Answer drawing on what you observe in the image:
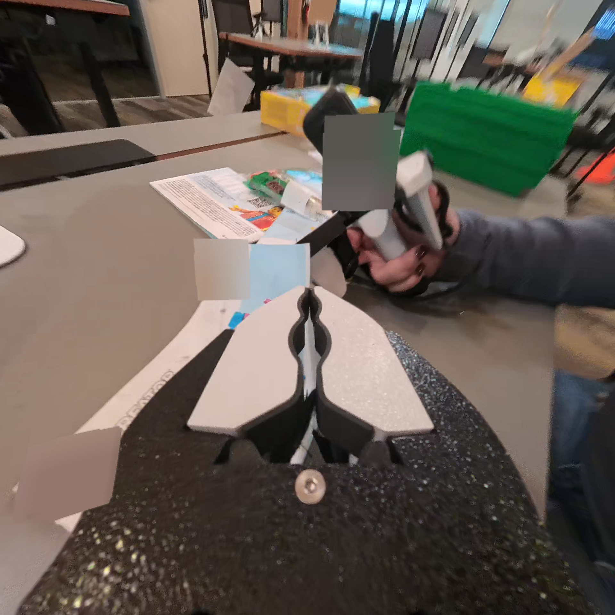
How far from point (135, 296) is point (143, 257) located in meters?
0.057

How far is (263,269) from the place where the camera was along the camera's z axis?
0.145 m

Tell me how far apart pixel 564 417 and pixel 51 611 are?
49.6 centimetres

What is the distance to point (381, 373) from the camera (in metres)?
0.078

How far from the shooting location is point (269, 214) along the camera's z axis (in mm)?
346

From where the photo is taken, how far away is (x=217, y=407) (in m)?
0.068

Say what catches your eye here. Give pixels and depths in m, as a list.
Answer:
- white sheet [159,366]: 0.185 m
- grey table [100,266]: 0.244 m
- green bin [482,133]: 0.486 m
- yellow Lego box [282,106]: 0.583 m

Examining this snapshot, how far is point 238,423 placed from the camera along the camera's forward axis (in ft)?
0.210

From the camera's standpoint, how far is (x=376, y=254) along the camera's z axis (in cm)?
24.4

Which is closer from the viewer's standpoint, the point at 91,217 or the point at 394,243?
the point at 394,243

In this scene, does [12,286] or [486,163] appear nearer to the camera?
[12,286]

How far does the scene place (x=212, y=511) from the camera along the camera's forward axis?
0.046 metres

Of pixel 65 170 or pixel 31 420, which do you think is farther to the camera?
pixel 65 170

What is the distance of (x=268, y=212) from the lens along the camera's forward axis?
34.8 centimetres

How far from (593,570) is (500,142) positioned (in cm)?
60.5

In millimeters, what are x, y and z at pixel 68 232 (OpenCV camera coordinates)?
(-251, -78, 271)

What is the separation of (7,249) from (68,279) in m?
0.071

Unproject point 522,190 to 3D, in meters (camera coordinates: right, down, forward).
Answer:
(0.465, -0.253, 0.557)
